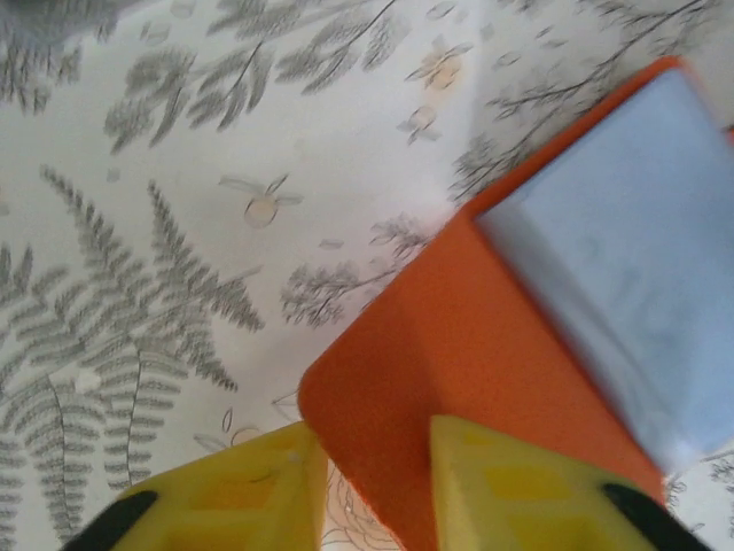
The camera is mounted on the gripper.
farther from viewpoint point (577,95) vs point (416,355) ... point (577,95)
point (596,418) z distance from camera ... 0.121 meters
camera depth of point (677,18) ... 0.131 meters
